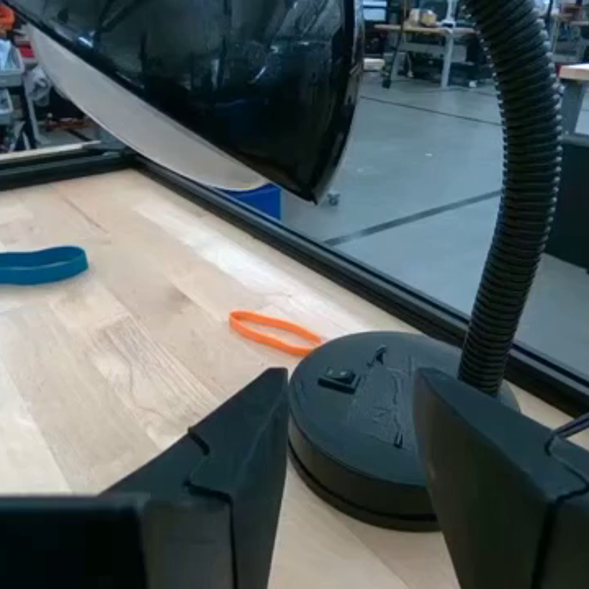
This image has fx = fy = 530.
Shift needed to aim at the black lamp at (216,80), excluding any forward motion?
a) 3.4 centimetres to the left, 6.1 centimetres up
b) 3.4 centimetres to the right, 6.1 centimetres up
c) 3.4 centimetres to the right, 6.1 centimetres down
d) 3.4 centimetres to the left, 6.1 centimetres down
a
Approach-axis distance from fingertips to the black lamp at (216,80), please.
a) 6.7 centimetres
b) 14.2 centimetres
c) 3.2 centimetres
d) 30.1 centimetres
a
